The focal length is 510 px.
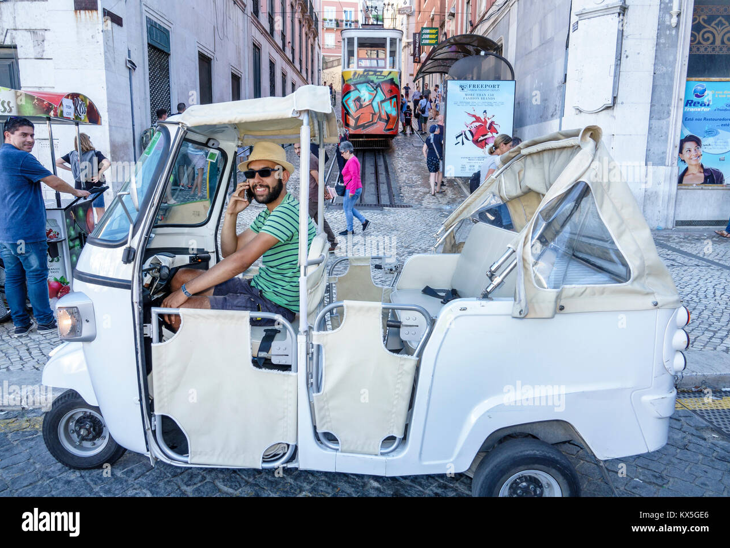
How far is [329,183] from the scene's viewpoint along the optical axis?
1540cm

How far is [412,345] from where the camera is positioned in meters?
3.02

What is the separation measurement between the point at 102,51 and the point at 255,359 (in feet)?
31.1

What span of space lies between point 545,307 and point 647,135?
9975mm

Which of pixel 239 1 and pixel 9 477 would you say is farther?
pixel 239 1

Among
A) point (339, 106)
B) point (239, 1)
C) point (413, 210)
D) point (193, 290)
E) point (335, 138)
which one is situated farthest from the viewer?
point (339, 106)

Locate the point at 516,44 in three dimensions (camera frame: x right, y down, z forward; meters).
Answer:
(4.87, -7.37, 16.47)

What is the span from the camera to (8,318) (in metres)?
5.53

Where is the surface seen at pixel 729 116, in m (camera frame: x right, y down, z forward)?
(7.57, -3.28, 10.66)

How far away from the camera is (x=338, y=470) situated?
2.50 meters

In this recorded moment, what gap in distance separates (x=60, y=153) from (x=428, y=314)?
10.4 m

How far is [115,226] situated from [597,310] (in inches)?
96.2

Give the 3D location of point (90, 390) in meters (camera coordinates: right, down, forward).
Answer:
(-1.51, 0.64, 2.82)

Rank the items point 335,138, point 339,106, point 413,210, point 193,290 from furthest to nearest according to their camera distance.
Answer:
point 339,106 → point 413,210 → point 335,138 → point 193,290

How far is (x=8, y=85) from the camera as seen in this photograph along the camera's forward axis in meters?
10.1

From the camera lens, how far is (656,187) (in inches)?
417

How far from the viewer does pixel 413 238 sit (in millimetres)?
9578

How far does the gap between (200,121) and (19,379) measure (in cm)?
303

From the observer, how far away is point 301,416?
249 cm

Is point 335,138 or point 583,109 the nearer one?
point 335,138

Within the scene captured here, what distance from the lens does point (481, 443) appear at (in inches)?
95.8

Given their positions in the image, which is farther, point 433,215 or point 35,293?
point 433,215
